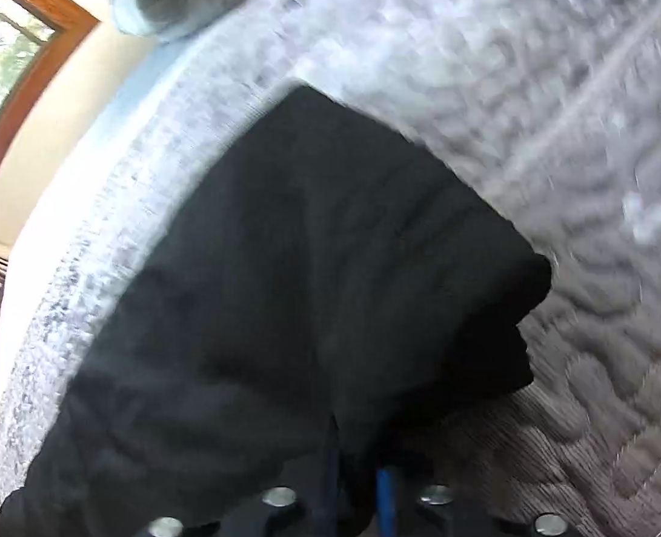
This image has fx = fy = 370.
**Question:** How far does pixel (555,257) lie from the point of view of this shot? In inches, please.
**Answer:** I'd say 4.7 in.

**Question:** Okay, pixel (225,126) versus pixel (257,505): which one's closer to the camera?
**Answer:** Pixel (257,505) is nearer.

**Question:** Give me the range from the camera to pixel (481,392). In inches, please.
**Answer:** The camera is 4.0 in from pixel (481,392).

**Question:** camera to pixel (617,485) distance pls
In inches, please.
**Answer:** 3.0 in or so.

